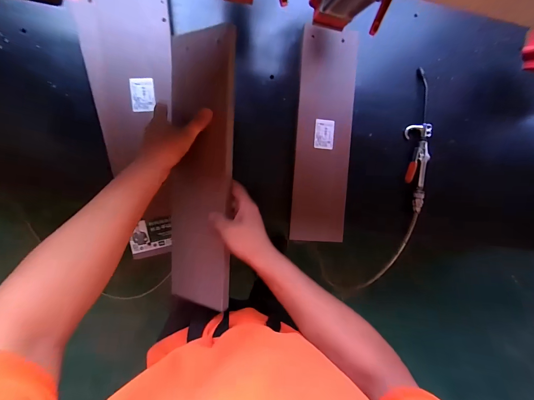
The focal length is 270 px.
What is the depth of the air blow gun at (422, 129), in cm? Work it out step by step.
Edges: (425, 76), (414, 212)
Actual size ≈ 31.4 cm
Size in the image = √((425 - 414)² + (212 - 76)²) = 136 px
Distance from the camera = focal length · actual size / size in the image = 270 · 31.4 / 136 = 62.3 cm
